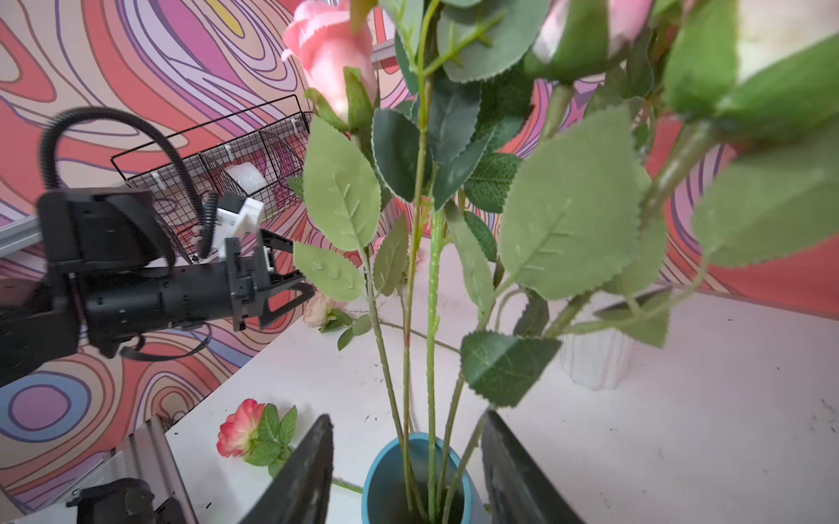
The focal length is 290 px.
Question: How far apart are the jaw tips and the blue vase at column 383, row 499?
Answer: Close to 157 mm.

Question: Do you know how far the fingertips are from the long green stem at column 452, row 486?
Answer: About 124 mm from the long green stem at column 452, row 486.

